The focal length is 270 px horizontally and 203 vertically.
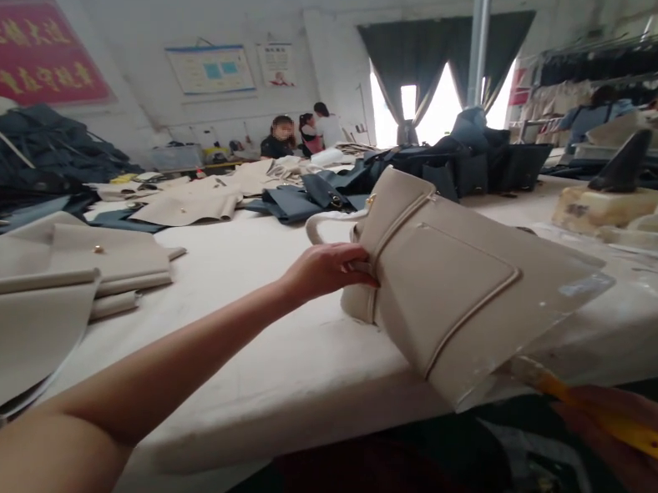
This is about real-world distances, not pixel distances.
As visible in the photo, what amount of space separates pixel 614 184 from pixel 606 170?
40mm

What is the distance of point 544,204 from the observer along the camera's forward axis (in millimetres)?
751

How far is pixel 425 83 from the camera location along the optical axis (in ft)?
20.10

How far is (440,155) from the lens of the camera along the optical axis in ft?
2.74

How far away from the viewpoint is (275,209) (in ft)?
3.12

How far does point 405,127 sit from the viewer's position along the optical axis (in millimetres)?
6629

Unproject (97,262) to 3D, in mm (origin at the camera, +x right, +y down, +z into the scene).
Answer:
(-513, 47, 621)

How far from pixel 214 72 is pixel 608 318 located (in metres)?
7.20

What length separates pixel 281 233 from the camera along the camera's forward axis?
0.81 m

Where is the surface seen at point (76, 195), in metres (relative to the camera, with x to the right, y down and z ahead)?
(-0.775, -0.210, 0.860)

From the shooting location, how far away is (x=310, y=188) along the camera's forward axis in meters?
0.91

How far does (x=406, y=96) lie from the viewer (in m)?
6.44

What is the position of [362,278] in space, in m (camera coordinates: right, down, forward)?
(0.039, 0.049, 0.308)

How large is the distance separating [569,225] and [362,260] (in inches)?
21.97

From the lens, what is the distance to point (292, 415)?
29.2 centimetres

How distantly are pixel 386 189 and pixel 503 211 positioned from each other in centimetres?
64.3
